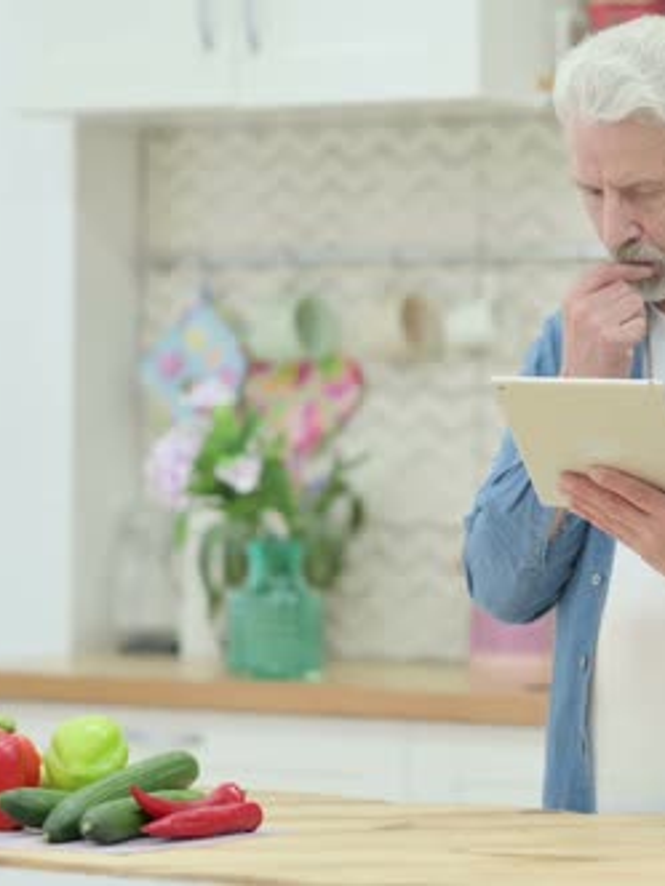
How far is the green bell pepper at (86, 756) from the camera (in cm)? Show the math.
Edges: (43, 753), (129, 753)
Physical span ≈ 8.1 cm
Span in the image = 129 − 43 = 86 px
Focal length ≈ 2650 px
Distance = focal length × physical span / span in the image = 2650 × 8.1 / 86 = 249.6 cm
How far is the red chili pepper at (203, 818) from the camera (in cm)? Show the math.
Edges: (143, 830), (264, 814)
Physical span ≈ 10.9 cm
Span in the image = √((264 − 143)² + (830 − 814)²) = 122 px
Distance = focal length × physical span / span in the image = 2650 × 10.9 / 122 = 236.8 cm
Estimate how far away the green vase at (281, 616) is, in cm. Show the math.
Edges: (275, 536), (275, 680)
Physical span ≈ 23.4 cm
Span in the image = 680 − 536 = 144 px
Distance = focal length × physical span / span in the image = 2650 × 23.4 / 144 = 430.6 cm
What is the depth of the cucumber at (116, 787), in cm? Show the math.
Edges: (41, 831), (196, 758)
Physical span ≈ 15.5 cm
Span in the image = √((196 − 41)² + (831 − 758)²) = 171 px
Distance = focal length × physical span / span in the image = 2650 × 15.5 / 171 = 240.2 cm
